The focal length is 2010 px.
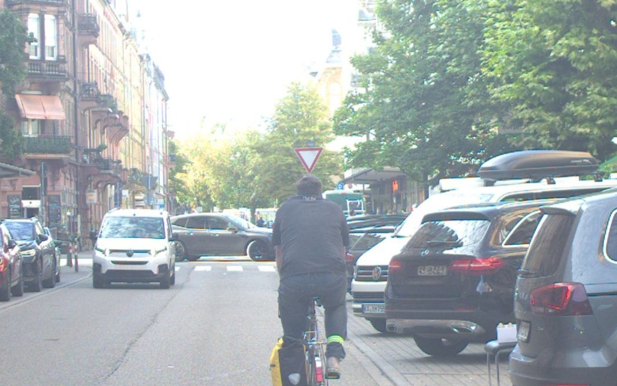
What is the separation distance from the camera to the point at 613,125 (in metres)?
44.0

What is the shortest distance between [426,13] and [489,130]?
635 centimetres

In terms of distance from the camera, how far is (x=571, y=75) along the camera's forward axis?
44.6 m

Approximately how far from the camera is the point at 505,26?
1959 inches

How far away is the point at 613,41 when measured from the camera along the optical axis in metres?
42.9

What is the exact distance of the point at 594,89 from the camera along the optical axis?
166 feet

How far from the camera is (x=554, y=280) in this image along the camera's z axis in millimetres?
13313

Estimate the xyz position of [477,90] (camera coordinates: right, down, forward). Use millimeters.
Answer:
(4610, -2761, 54987)

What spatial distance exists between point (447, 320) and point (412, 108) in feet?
121

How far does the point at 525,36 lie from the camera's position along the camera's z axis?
4504 cm

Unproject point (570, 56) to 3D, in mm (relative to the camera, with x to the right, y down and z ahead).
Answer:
(5829, -3003, 44935)

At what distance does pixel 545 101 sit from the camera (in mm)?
45854

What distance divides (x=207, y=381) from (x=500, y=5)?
3188 cm

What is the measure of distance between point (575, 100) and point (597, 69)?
857 mm

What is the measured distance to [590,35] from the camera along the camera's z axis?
4358cm

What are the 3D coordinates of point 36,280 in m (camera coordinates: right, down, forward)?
(-5.39, 1.72, 39.58)
